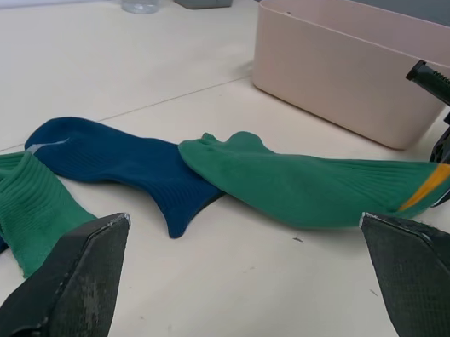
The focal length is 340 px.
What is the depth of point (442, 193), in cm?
21.4
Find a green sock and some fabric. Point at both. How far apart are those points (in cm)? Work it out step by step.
Green sock: pixel (309, 191), depth ≈ 24.4 cm
Fabric: pixel (82, 149), depth ≈ 28.9 cm
Gap across the image ≈ 18.6 cm
Depth gap = 28.9 - 24.4 = 4.5 cm
Straight-line distance = sqrt(gap across the image^2 + depth gap^2) = sqrt(18.6^2 + 4.5^2) = 19.1 cm
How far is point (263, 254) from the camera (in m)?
0.235
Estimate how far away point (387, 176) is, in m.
0.228
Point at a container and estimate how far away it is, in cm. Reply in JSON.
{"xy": [336, 57], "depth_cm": 34.7}
